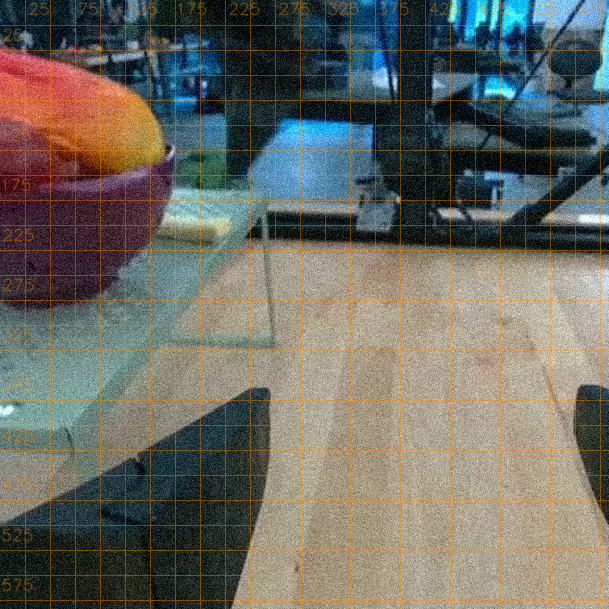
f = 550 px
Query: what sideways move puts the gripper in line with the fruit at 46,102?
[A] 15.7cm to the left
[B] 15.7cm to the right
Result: [A] 15.7cm to the left
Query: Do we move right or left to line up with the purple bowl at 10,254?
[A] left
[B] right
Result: [A] left
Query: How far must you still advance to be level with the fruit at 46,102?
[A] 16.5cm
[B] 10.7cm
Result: [A] 16.5cm
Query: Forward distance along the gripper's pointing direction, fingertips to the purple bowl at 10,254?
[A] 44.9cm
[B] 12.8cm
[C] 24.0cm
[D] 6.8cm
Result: [B] 12.8cm
